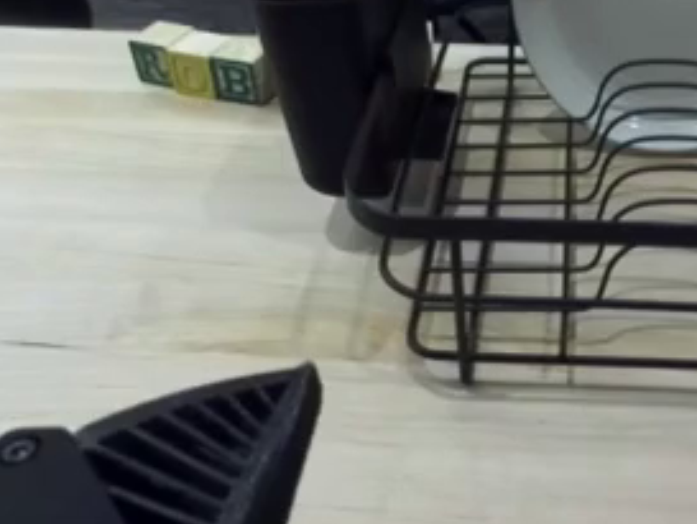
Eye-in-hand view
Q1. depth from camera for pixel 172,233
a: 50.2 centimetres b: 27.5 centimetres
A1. a

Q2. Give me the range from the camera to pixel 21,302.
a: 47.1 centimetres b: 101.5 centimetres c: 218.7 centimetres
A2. a

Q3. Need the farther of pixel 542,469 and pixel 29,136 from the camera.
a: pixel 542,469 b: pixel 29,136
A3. b

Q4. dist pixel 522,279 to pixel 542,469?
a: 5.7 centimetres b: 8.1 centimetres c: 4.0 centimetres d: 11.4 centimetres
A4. d

